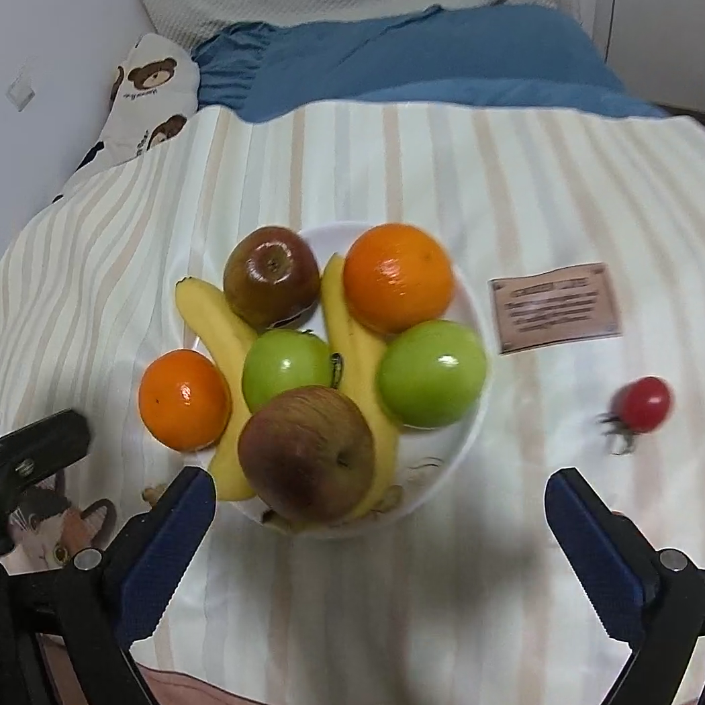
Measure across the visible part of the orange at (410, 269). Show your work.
Physical size ≈ 6.1 cm
Edge pixels: (346, 296), (447, 255)
Size in pixels = √((447 - 346)² + (296 - 255)²) = 109 px
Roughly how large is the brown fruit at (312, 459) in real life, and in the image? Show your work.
Physical size ≈ 6.1 cm
Edge pixels: (272, 398), (348, 513)
Size in pixels = √((348 - 272)² + (513 - 398)²) = 138 px
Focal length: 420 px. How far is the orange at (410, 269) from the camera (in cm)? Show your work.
Depth = focal length · physical size / size in pixels = 420 · 6.1 / 109 = 23.5 cm
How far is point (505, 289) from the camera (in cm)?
24.2
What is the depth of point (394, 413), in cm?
21.6
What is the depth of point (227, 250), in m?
0.301
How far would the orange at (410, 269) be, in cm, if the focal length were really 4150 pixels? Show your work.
Depth = focal length · physical size / size in pixels = 4150 · 6.1 / 109 = 232.2 cm
